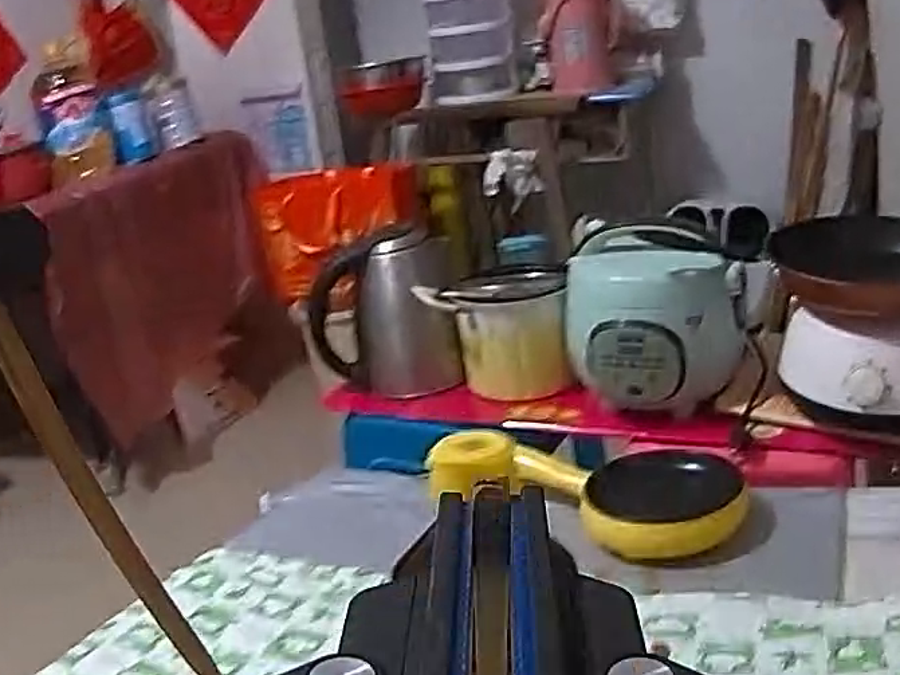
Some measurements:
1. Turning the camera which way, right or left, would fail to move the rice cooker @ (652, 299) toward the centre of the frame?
Left.
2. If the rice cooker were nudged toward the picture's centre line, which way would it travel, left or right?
Left.
